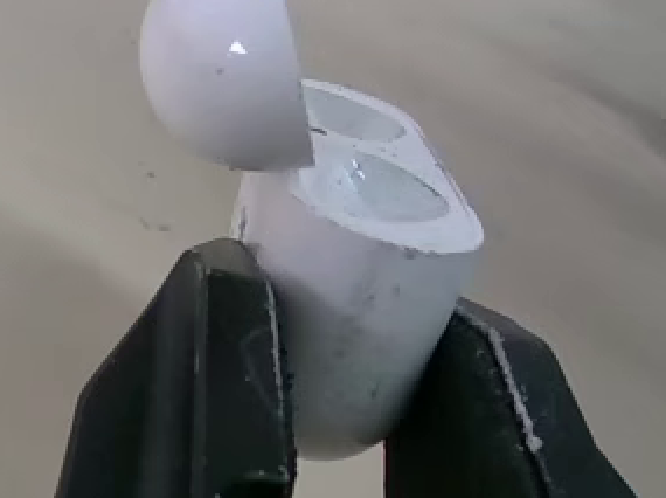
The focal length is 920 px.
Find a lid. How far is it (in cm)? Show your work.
Position in the image: (220, 71)
Edges: (142, 65), (290, 32)
Span in pixels = sqrt((290 - 142)**2 + (65 - 32)**2) = 152 px
True span ~ 1.3 cm
Distance = focal length * true span / span in pixels = 920 * 1.3 / 152 = 7.9 cm
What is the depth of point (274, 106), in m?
0.077
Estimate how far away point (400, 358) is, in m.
0.079
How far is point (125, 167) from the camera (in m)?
0.191
